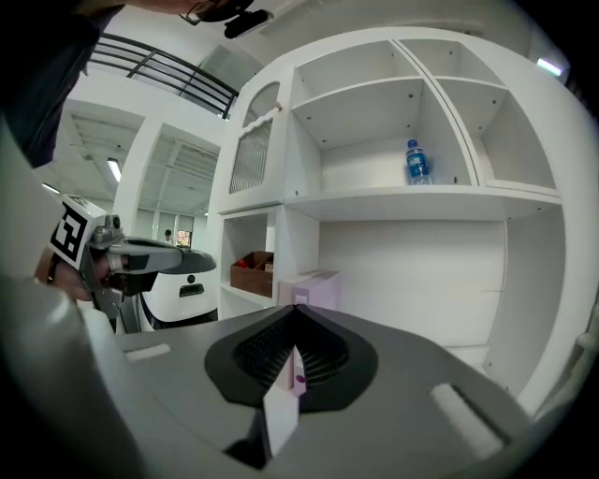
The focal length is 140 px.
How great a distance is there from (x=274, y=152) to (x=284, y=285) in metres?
0.338

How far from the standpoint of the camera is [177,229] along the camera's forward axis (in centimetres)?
394.4

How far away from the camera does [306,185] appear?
1.395 ft

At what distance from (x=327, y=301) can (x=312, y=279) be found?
8.1cm

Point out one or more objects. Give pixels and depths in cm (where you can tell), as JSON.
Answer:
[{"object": "water bottle", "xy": [415, 163]}, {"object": "boxes", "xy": [314, 283], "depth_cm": 30.7}]

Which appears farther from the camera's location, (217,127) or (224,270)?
(217,127)

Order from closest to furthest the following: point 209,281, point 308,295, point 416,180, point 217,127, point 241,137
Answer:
point 308,295 → point 416,180 → point 241,137 → point 209,281 → point 217,127

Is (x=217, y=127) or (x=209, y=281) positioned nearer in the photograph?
(x=209, y=281)

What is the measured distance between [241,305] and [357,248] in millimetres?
509

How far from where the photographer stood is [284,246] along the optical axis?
1.112 feet

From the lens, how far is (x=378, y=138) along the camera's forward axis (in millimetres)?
423

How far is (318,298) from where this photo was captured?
11.86 inches

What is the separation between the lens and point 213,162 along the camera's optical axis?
1.903 m

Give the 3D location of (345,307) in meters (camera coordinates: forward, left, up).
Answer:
(0.487, -0.175, -0.264)

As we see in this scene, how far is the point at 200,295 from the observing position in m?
0.747

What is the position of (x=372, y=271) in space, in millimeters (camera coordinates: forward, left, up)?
(452, -253, -119)

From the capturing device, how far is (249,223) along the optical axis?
0.541m

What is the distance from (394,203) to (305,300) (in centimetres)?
26.9
